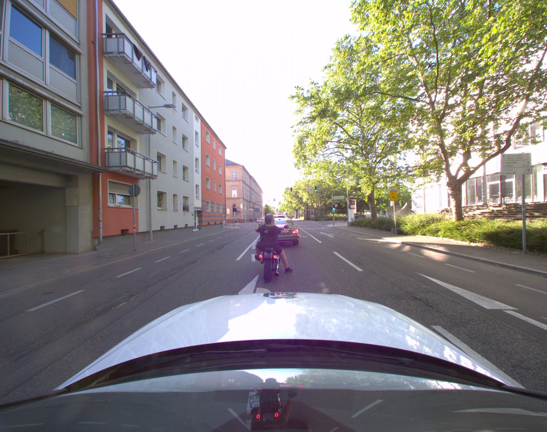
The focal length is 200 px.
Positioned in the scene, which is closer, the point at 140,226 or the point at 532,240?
the point at 532,240

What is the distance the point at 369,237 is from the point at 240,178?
39152mm

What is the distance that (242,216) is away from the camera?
4858 cm

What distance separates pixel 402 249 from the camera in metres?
9.12

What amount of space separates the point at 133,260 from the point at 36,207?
5586mm

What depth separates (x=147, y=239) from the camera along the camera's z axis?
1333 centimetres

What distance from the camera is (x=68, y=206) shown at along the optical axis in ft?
29.2

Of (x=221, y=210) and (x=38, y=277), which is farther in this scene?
(x=221, y=210)

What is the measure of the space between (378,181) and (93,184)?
2231 cm

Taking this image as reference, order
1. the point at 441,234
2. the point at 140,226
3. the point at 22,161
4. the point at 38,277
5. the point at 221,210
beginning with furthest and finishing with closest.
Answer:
the point at 221,210
the point at 140,226
the point at 441,234
the point at 22,161
the point at 38,277

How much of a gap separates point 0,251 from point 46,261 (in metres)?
3.16

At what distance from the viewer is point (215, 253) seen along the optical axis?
353 inches

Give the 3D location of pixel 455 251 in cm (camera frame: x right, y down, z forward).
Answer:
(703, 144, 808)

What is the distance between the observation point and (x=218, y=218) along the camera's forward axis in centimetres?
2807

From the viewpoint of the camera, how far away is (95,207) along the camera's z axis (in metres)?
9.51

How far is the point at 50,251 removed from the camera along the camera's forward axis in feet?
29.7

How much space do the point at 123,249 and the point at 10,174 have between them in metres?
4.67

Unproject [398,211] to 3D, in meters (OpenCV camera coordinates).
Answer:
(10.39, -0.32, 17.53)

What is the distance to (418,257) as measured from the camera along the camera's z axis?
7319mm

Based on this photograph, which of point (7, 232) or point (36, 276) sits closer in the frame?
point (36, 276)

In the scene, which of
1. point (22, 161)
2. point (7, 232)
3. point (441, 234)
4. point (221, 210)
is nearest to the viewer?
point (22, 161)

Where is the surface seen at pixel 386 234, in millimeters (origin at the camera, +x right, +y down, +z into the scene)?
(7915, 1437, 14904)

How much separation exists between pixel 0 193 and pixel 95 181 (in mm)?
3981
